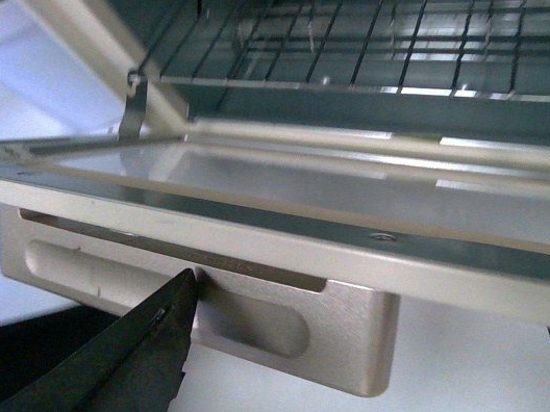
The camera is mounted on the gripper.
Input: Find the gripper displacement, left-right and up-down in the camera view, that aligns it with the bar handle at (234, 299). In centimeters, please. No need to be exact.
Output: 3 centimetres to the left, then 0 centimetres down
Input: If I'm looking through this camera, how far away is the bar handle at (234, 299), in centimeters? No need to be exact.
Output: 10 centimetres
